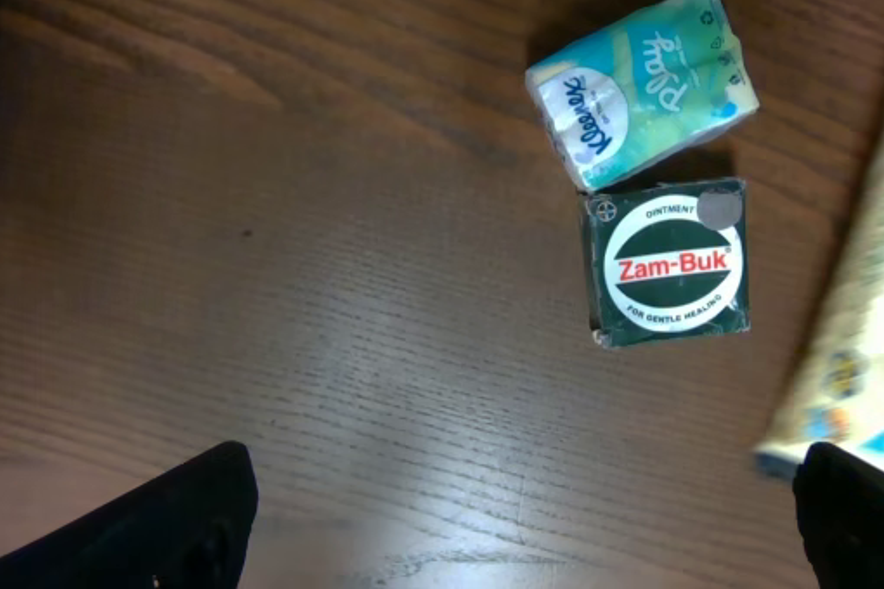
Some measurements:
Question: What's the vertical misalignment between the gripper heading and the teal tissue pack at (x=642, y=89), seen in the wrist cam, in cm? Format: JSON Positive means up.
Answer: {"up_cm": 4.4}

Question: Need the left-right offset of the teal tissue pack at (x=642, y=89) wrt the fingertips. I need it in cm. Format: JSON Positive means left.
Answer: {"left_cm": -4.4}

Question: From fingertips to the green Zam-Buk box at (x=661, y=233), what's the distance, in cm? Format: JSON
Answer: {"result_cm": 14.8}

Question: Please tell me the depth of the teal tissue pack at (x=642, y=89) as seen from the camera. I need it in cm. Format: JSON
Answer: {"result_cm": 20.2}

